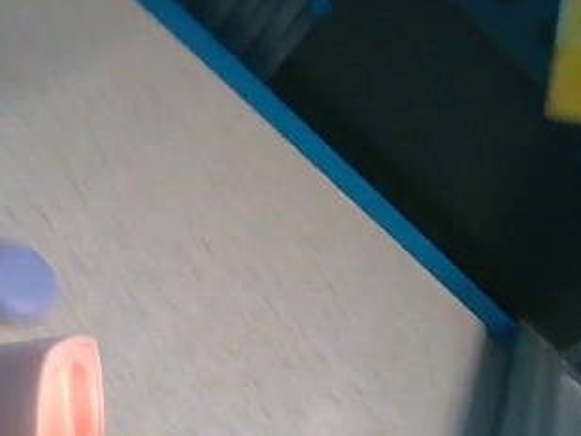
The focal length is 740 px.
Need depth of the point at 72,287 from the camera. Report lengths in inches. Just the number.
17.2
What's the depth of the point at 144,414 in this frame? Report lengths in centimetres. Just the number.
41.2
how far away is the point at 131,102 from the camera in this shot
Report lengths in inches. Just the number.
23.3
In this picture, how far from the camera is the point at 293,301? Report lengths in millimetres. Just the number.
567
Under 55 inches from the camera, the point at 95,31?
Yes
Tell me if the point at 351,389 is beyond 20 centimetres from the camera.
Yes
